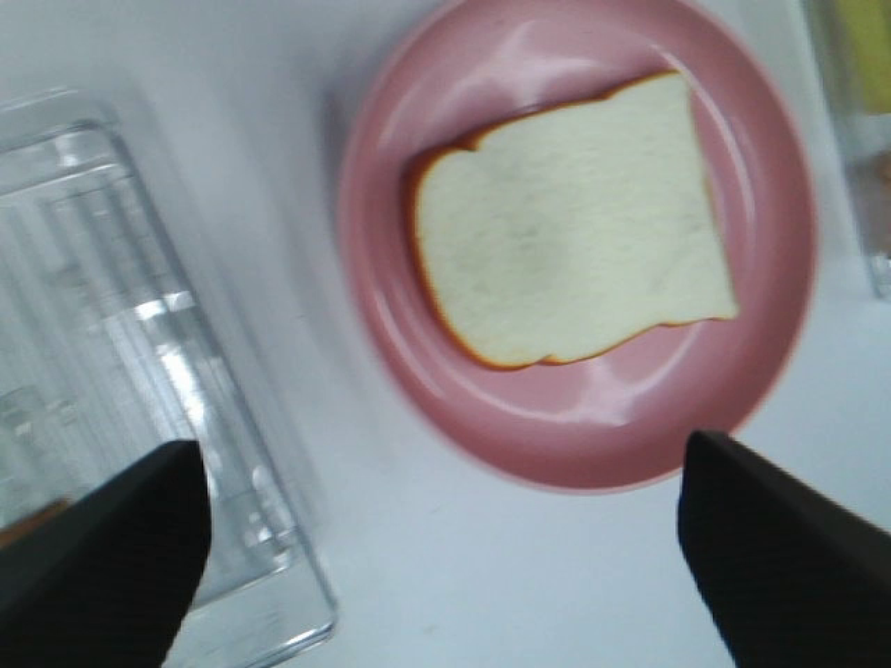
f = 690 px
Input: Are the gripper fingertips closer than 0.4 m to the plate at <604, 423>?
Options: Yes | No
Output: Yes
